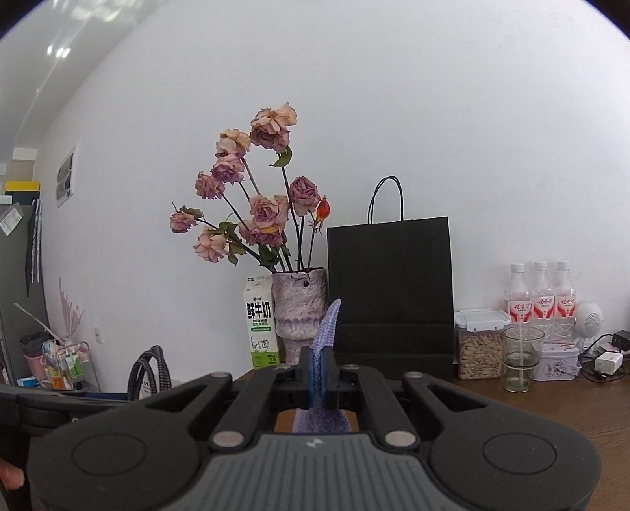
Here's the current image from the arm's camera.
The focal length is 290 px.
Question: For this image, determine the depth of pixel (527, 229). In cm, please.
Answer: approximately 51.5 cm

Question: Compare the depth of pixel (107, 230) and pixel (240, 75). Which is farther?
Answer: pixel (107, 230)

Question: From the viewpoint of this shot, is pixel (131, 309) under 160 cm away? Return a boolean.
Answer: true

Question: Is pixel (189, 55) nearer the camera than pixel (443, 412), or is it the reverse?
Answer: pixel (443, 412)

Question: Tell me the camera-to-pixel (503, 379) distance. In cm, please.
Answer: approximately 45.1 cm

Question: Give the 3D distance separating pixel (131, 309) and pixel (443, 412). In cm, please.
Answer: approximately 129.8 cm

